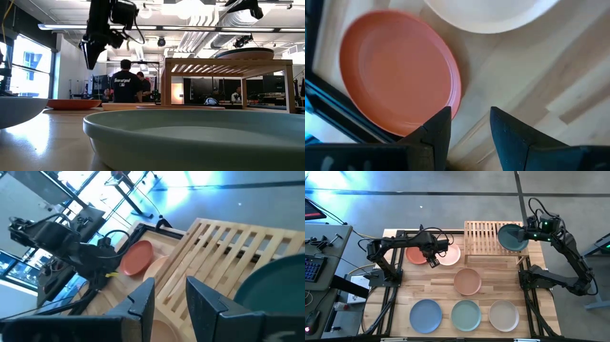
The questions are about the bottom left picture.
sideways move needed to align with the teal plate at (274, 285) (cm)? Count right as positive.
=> 15.2
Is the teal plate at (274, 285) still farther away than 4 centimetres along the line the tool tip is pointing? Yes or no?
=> yes
